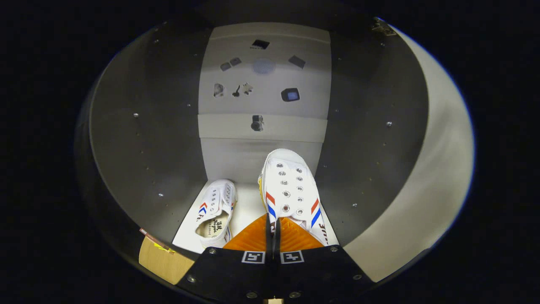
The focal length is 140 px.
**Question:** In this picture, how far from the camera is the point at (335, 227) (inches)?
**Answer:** roughly 9.7 inches

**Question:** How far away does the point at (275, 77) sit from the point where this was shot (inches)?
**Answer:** roughly 11.5 inches

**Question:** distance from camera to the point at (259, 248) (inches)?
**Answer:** roughly 3.1 inches

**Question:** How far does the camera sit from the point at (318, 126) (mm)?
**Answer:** roughly 341 millimeters

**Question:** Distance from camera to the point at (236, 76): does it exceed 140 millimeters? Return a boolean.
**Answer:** true

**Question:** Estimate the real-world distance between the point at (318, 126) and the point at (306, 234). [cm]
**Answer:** roughly 31.0 centimeters

